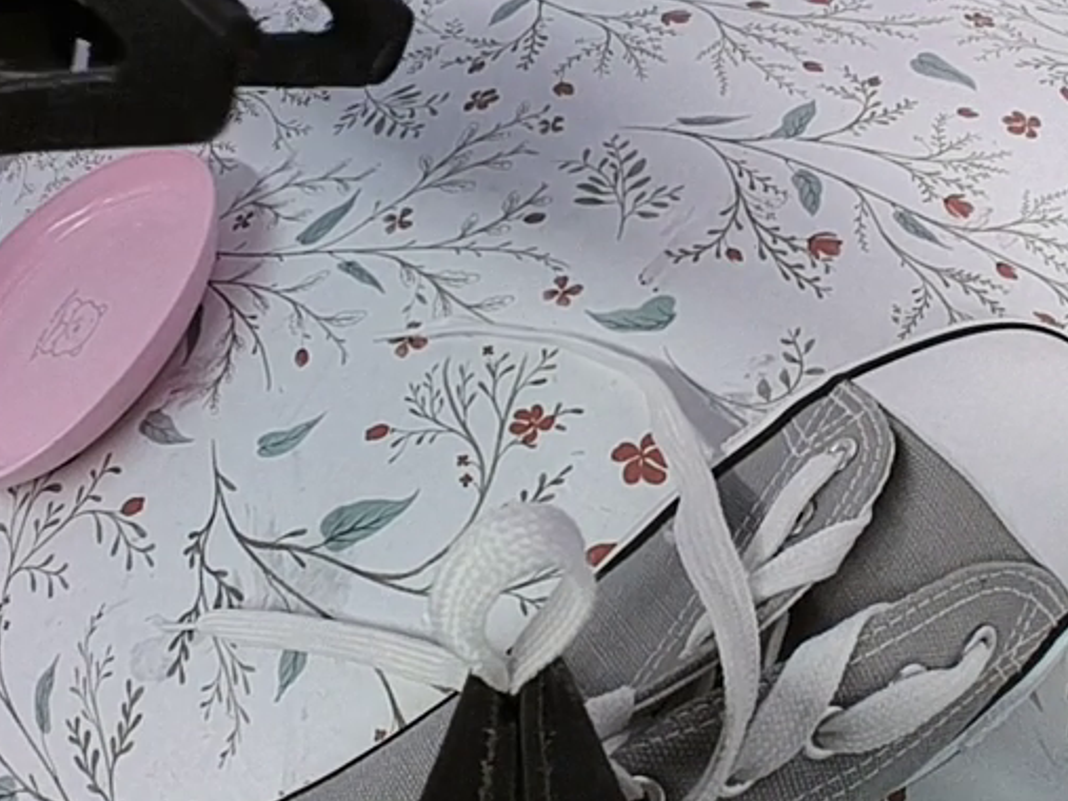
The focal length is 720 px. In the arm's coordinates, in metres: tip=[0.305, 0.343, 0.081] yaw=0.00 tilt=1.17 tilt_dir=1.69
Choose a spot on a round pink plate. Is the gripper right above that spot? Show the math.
Round pink plate: at (74, 313)
Spot straight below the gripper: (603, 736)
Offset right in the picture: about -0.239 m
Offset up in the picture: about 0.182 m
Picture right, in the arm's axes = (cos(yaw), sin(yaw)) = (cos(0.00), sin(0.00)) = (1.000, 0.000)
Picture up, in the arm's axes = (-sin(yaw), cos(yaw)) = (0.000, 1.000)
Move = offset right * picture right + offset up * picture up = -0.239 * (1.000, 0.000) + 0.182 * (0.000, 1.000) = (-0.239, 0.182) m
Target = tip + move = (0.305, 0.343) + (-0.239, 0.182) = (0.066, 0.525) m
Distance to move = sqrt((-0.239)^2 + 0.182^2) = 0.300 m
Lined up (within 0.02 m)? 0.300 >= 0.02, so no
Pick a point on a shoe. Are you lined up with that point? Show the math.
Shoe: at (847, 601)
Spot straight below the gripper: (603, 736)
Offset right in the picture: about 0.051 m
Offset up in the picture: about 0.011 m
Picture right, in the arm's axes = (cos(yaw), sin(yaw)) = (cos(0.00), sin(0.00)) = (1.000, 0.000)
Picture up, in the arm's axes = (-sin(yaw), cos(yaw)) = (0.000, 1.000)
Move = offset right * picture right + offset up * picture up = 0.051 * (1.000, 0.000) + 0.011 * (0.000, 1.000) = (0.051, 0.011) m
Target = tip + move = (0.305, 0.343) + (0.051, 0.011) = (0.356, 0.354) m
Distance to move = sqrt(0.051^2 + 0.011^2) = 0.052 m
Lined up (within 0.02 m)? 0.052 >= 0.02, so no
